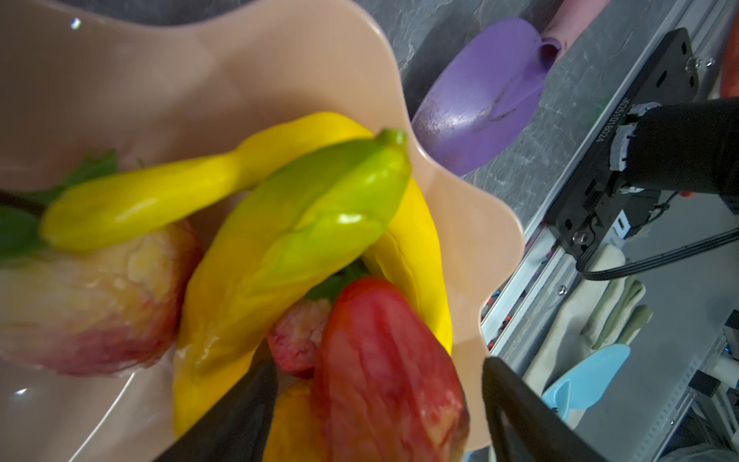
Query: What move in the plane perpendicular to the gripper's axis makes the tool tip face the red strawberry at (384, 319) head-on?
1: 0.2 inches to the right, then 1.0 inches up
2: 0.2 inches to the right, then 1.0 inches down
Result: 1
Query: How far across, left or right, is the scalloped bowl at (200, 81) from the jaws?
1: 2.0 inches to the right
2: 2.0 inches to the left
Result: 2
Query: How far is it, along the gripper's heading, from the fingertips to the scalloped bowl?
1: 0.9 inches
2: 0.5 inches
Result: 1
Query: Teleop question: on the wrist feed, do I drive up or down to aim at the scalloped bowl?
1: down
2: up
Result: 2
Query: What is the depth value of the red strawberry?
1: 2.0 inches
2: 3.3 inches
3: 1.2 inches
4: 0.7 inches
Result: 2
